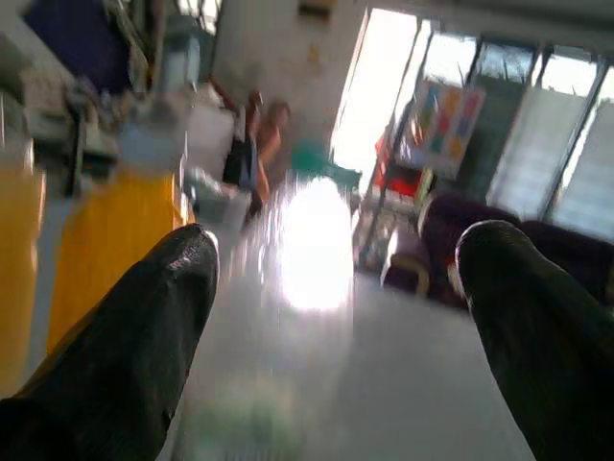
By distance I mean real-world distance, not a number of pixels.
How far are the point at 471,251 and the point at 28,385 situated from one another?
9.1cm

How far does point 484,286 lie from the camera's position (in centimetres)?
8.8

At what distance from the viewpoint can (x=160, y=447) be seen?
72 millimetres

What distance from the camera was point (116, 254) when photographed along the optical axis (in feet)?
0.518

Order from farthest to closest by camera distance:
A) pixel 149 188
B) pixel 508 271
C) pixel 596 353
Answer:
1. pixel 149 188
2. pixel 508 271
3. pixel 596 353

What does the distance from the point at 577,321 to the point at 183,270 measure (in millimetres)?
71

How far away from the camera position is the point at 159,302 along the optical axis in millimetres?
67

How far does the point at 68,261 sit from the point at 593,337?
16.7 centimetres

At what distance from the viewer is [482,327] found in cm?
8.9

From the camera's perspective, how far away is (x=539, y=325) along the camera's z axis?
0.069 m

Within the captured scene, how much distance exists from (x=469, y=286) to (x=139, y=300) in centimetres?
7.5

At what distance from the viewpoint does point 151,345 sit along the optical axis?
6.3 centimetres

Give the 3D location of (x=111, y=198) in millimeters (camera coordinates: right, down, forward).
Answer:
(-79, -11, 158)

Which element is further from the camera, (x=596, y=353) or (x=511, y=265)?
(x=511, y=265)

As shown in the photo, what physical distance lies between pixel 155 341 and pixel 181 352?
0.013 meters

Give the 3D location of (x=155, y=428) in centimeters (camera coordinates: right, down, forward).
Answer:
(-2.6, 3.5, 6.7)

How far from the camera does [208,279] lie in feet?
0.296

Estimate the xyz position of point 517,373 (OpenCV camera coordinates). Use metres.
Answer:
(0.041, 0.028, 0.075)

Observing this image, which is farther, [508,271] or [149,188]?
[149,188]

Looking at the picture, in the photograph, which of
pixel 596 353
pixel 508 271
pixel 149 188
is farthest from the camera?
pixel 149 188

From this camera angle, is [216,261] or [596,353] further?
[216,261]

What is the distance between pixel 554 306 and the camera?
6.8cm

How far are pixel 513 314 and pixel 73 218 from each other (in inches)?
6.03
